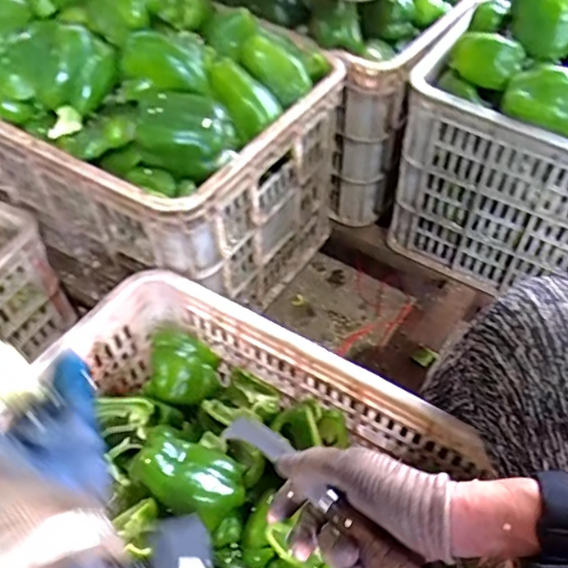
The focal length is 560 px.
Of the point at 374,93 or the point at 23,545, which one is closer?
the point at 23,545

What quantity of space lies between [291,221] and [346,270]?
253mm

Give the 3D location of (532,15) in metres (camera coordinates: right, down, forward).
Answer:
(0.294, -0.311, 0.683)

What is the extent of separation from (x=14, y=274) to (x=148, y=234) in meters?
0.226

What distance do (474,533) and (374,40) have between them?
68.2 centimetres

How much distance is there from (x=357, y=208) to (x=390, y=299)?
0.599 ft

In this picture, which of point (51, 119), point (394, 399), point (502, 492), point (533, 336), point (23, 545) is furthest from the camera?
point (51, 119)

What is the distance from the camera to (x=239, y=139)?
68.3 cm

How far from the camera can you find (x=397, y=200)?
86.7 centimetres

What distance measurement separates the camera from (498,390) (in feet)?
1.353

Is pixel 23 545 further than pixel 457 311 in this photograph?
No

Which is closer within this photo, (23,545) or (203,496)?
(23,545)

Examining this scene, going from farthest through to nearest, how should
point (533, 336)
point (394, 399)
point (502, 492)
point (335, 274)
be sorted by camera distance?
1. point (335, 274)
2. point (394, 399)
3. point (533, 336)
4. point (502, 492)

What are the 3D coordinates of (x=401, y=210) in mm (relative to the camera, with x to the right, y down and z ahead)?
(184, -110, 882)

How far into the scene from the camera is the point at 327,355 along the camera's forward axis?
59.8 cm

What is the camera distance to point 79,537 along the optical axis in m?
0.270

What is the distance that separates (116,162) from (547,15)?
1.739 ft

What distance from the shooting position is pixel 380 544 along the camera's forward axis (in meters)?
0.348

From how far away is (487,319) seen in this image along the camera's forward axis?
0.443m

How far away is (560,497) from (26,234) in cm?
68.3

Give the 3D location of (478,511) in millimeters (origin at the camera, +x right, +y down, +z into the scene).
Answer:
(122, 142, 327)

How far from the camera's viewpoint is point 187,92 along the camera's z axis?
0.652 meters

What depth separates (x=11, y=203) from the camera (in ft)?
2.565
